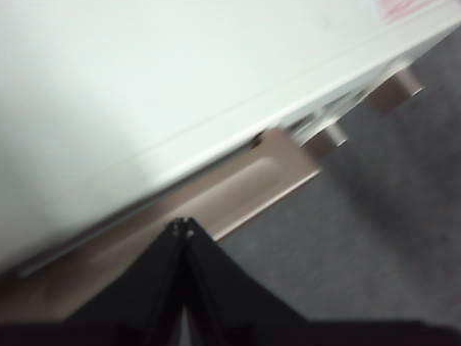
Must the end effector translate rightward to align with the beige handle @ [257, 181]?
yes

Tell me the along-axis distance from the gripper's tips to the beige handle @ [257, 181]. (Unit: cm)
around 5.6 cm

